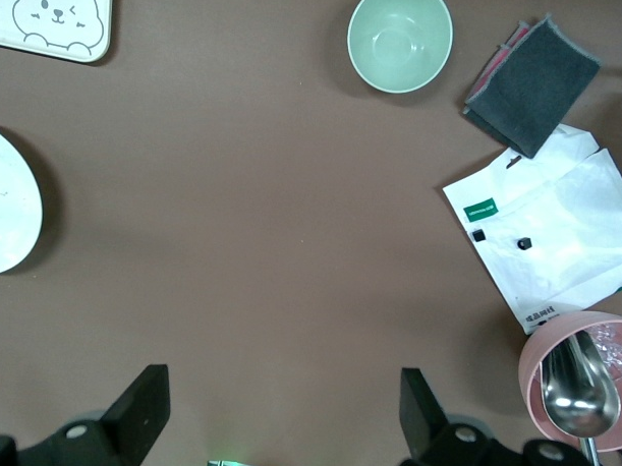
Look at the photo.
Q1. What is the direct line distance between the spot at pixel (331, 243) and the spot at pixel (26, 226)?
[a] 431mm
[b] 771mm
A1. [a]

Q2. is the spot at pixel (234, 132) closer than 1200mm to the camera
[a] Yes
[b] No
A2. [a]

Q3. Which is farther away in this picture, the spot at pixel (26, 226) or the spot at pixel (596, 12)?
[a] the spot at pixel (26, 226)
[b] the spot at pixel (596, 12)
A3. [a]

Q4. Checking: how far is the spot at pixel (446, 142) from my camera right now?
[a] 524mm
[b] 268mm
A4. [a]

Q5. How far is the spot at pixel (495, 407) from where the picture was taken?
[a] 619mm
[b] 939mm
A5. [a]

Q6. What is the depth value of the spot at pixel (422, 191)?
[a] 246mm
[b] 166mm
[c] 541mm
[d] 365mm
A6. [c]

